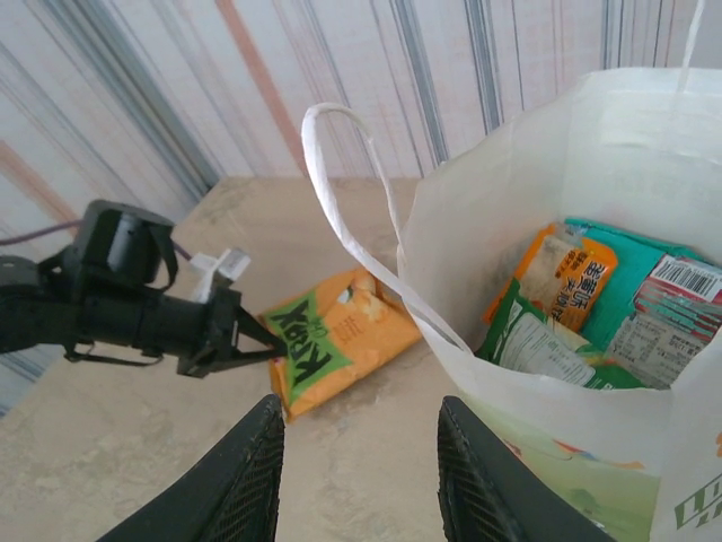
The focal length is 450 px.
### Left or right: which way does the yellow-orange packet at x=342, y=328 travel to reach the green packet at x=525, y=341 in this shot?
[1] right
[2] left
[1]

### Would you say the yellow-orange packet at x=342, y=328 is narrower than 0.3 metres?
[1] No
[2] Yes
[2]

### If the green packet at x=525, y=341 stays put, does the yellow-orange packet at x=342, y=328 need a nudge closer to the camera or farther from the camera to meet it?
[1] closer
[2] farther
[1]

